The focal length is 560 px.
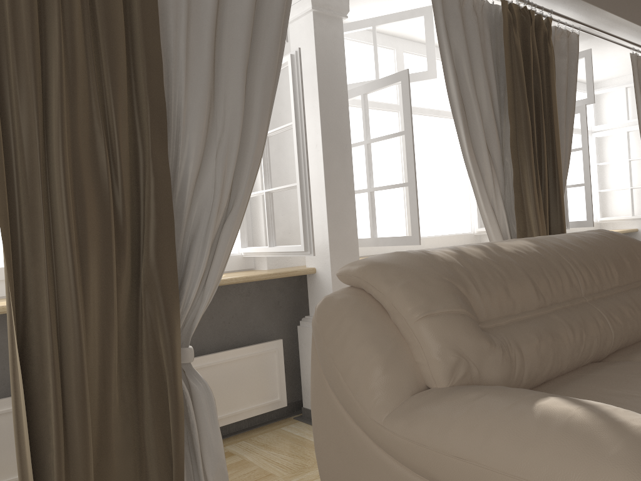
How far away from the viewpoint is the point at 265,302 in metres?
2.96

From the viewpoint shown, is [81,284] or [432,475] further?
[81,284]

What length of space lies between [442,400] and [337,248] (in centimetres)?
149

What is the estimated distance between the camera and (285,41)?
2214 millimetres

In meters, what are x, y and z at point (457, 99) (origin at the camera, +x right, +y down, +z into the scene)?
(0.71, -0.73, 2.88)

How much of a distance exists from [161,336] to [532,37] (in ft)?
9.07

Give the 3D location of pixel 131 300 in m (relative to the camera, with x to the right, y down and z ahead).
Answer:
(-0.61, 0.20, 1.80)

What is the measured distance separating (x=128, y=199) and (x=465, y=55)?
1.99 m

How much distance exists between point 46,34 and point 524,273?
1667 millimetres

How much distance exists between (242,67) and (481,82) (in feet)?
5.09

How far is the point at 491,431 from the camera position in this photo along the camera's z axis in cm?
121

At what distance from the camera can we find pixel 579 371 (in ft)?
6.04

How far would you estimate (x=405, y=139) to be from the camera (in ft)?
9.54

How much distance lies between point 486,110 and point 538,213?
0.63m

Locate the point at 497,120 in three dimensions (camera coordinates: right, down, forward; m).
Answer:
(0.99, -0.67, 3.12)

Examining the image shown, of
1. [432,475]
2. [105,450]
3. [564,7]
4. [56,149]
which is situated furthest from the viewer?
[564,7]

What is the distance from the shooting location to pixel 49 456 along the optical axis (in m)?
1.55

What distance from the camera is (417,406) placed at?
4.63 ft

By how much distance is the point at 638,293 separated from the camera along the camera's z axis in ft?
7.47

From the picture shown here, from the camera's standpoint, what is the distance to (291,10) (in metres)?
2.85

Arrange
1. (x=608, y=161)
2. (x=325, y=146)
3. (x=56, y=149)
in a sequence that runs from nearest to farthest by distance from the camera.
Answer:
(x=56, y=149) → (x=325, y=146) → (x=608, y=161)

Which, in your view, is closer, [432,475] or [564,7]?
[432,475]

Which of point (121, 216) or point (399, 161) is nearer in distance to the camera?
point (121, 216)
